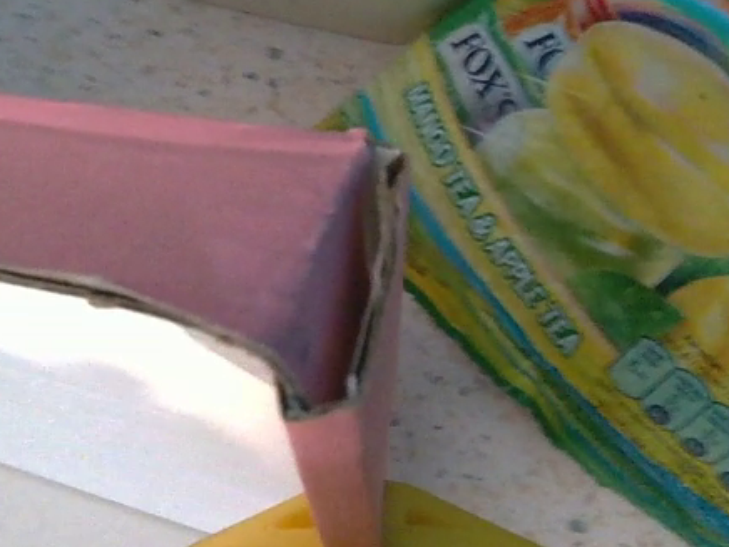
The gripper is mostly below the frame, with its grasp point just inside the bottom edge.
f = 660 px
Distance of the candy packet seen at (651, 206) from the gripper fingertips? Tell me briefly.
Distance is 8.1 cm.

